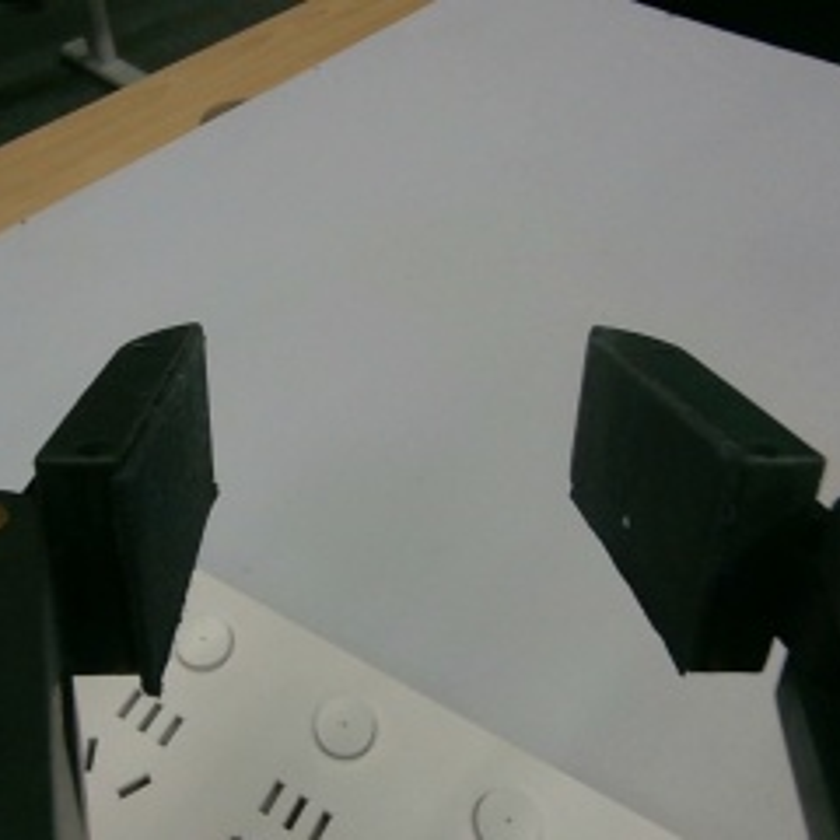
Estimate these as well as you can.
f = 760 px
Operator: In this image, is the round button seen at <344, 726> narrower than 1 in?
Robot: Yes
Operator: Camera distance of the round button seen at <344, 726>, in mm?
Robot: Around 183 mm
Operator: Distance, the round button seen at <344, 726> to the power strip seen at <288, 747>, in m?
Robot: Around 0.014 m
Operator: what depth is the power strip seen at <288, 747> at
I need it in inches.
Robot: Around 7.1 in
